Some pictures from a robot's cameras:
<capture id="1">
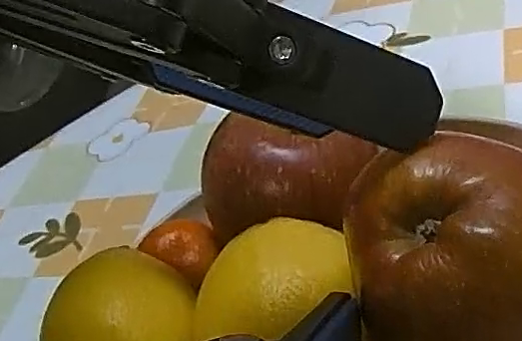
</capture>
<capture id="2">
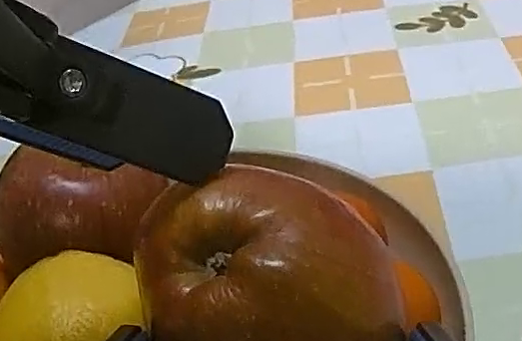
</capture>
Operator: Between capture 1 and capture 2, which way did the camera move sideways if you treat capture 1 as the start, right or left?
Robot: Right.
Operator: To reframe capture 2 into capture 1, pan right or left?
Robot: Left.
